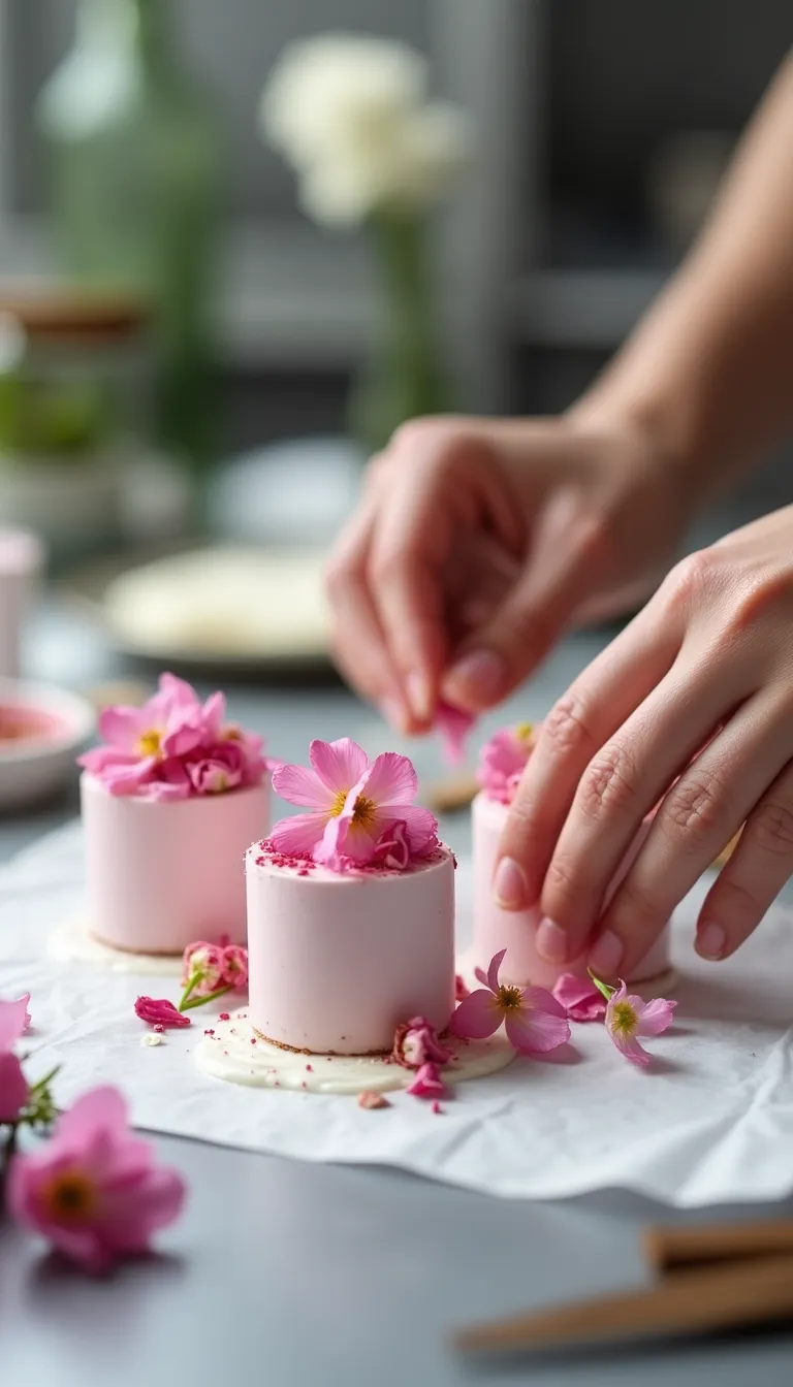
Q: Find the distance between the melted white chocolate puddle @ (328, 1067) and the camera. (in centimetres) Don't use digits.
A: Seventy-three centimetres.
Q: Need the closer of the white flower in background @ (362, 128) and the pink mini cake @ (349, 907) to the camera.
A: The pink mini cake.
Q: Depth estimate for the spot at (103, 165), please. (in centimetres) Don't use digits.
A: One hundred thirty-one centimetres.
